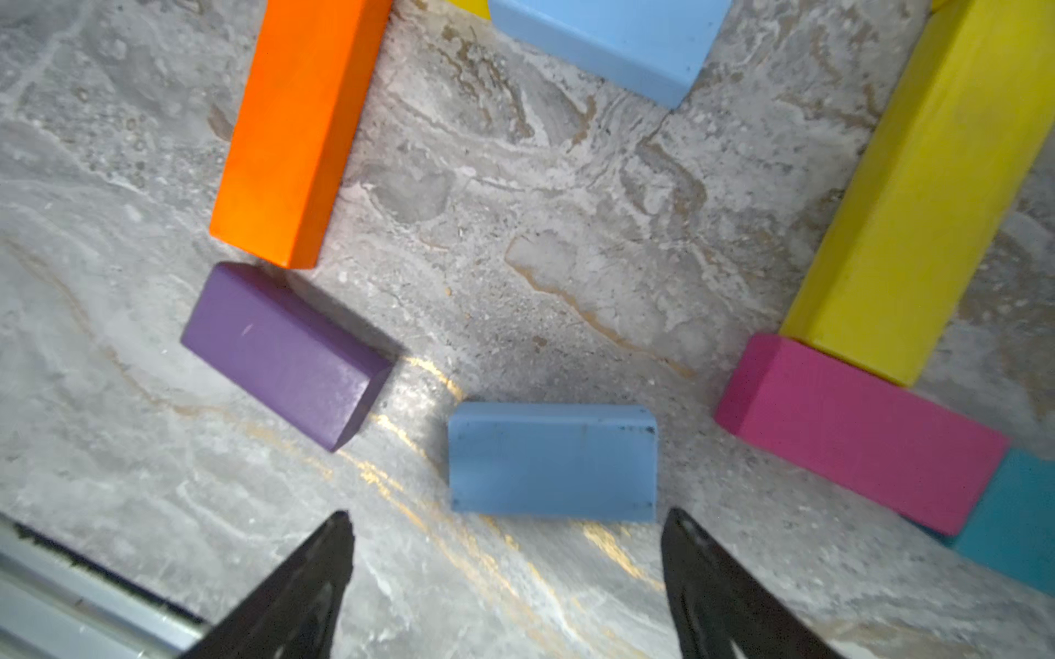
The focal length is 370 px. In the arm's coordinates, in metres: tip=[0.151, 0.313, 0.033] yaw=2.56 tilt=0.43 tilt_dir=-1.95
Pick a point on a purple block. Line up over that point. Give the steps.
Purple block: pixel (282, 353)
Spot straight below the gripper: (517, 504)
Gap right in the image ~ -0.073 m
Gap up in the image ~ 0.040 m
Image right, in the arm's axes = (cos(yaw), sin(yaw)) = (cos(2.56), sin(2.56)) = (-0.836, 0.549)
Image up, in the arm's axes = (-sin(yaw), cos(yaw)) = (-0.549, -0.836)
Move = gap right * image right + gap up * image up = -0.073 * (-0.836, 0.549) + 0.040 * (-0.549, -0.836) = (0.039, -0.074) m
New position = tip + move = (0.151, 0.313) + (0.039, -0.074) = (0.190, 0.239) m
Distance to move = sqrt(0.039**2 + (-0.074)**2) = 0.084 m
Lined up before the move (within 0.02 m)? 0.084 >= 0.02, so no
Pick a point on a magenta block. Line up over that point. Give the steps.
Magenta block: pixel (857, 427)
Spot straight below the gripper: (517, 504)
Gap right in the image ~ 0.089 m
Gap up in the image ~ 0.026 m
Image right, in the arm's axes = (cos(yaw), sin(yaw)) = (cos(2.56), sin(2.56)) = (-0.836, 0.549)
Image up, in the arm's axes = (-sin(yaw), cos(yaw)) = (-0.549, -0.836)
Move = gap right * image right + gap up * image up = 0.089 * (-0.836, 0.549) + 0.026 * (-0.549, -0.836) = (-0.089, 0.027) m
New position = tip + move = (0.151, 0.313) + (-0.089, 0.027) = (0.062, 0.340) m
Distance to move = sqrt((-0.089)**2 + 0.027**2) = 0.093 m
Lined up before the move (within 0.02 m)? 0.093 >= 0.02, so no
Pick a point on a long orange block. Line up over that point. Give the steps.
Long orange block: pixel (303, 130)
Spot straight below the gripper: (517, 504)
Gap right in the image ~ -0.065 m
Gap up in the image ~ 0.102 m
Image right, in the arm's axes = (cos(yaw), sin(yaw)) = (cos(2.56), sin(2.56)) = (-0.836, 0.549)
Image up, in the arm's axes = (-sin(yaw), cos(yaw)) = (-0.549, -0.836)
Move = gap right * image right + gap up * image up = -0.065 * (-0.836, 0.549) + 0.102 * (-0.549, -0.836) = (-0.002, -0.121) m
New position = tip + move = (0.151, 0.313) + (-0.002, -0.121) = (0.149, 0.192) m
Distance to move = sqrt((-0.002)**2 + (-0.121)**2) = 0.121 m
Lined up before the move (within 0.02 m)? 0.121 >= 0.02, so no
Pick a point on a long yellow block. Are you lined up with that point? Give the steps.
Long yellow block: pixel (924, 193)
Spot straight below the gripper: (517, 504)
Gap right in the image ~ 0.101 m
Gap up in the image ~ 0.082 m
Image right, in the arm's axes = (cos(yaw), sin(yaw)) = (cos(2.56), sin(2.56)) = (-0.836, 0.549)
Image up, in the arm's axes = (-sin(yaw), cos(yaw)) = (-0.549, -0.836)
Move = gap right * image right + gap up * image up = 0.101 * (-0.836, 0.549) + 0.082 * (-0.549, -0.836) = (-0.129, -0.013) m
New position = tip + move = (0.151, 0.313) + (-0.129, -0.013) = (0.022, 0.300) m
Distance to move = sqrt((-0.129)**2 + (-0.013)**2) = 0.130 m
Lined up (within 0.02 m)? 0.130 >= 0.02, so no
